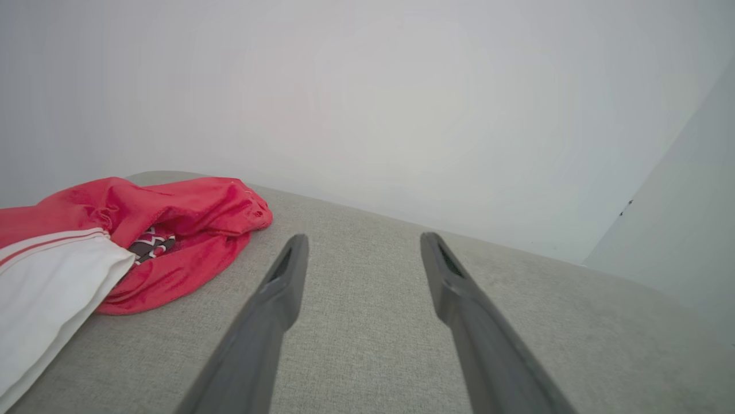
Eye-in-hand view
1. how much further is the surface at 158,176 than the surface at 368,247 from the cam
Answer in inches. Round it. Reply in plain English.
Estimated 3 inches.
2. Say the depth of the garment at 171,230. Answer in inches. Round it. Reply in plain English.
Approximately 11 inches.
3. So which is further, the surface at 307,378 or the surface at 519,161? Reply in plain English.
It's the surface at 519,161.
